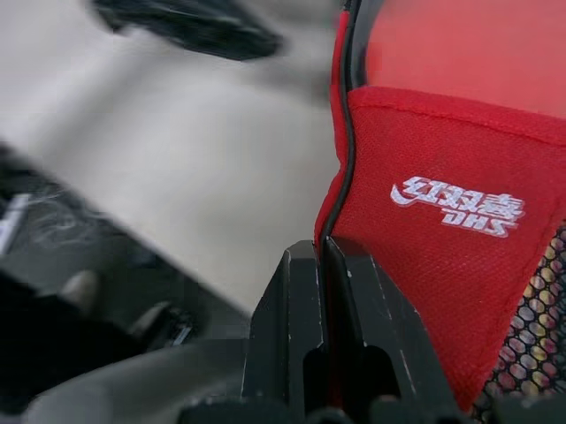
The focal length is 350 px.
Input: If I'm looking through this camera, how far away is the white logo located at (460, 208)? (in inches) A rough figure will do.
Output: Somewhere near 4 inches.
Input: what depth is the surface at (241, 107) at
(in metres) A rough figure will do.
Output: Roughly 0.19 metres.
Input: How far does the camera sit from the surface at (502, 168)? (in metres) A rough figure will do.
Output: 0.10 metres or so.
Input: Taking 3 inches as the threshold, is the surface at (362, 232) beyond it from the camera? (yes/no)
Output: yes
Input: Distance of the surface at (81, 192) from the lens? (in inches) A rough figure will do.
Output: 8 inches.
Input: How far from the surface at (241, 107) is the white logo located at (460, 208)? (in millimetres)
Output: It comes to 128 millimetres.
